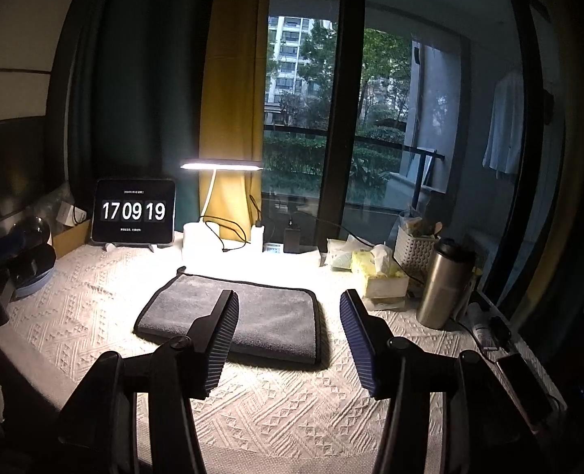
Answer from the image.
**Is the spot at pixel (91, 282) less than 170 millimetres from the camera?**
no

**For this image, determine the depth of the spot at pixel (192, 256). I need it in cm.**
58.4 centimetres

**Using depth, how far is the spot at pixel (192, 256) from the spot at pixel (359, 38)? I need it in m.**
0.771 metres

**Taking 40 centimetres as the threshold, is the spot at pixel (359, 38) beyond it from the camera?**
yes

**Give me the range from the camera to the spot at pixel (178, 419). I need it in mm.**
48 millimetres

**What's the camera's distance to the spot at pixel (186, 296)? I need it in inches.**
17.3 inches

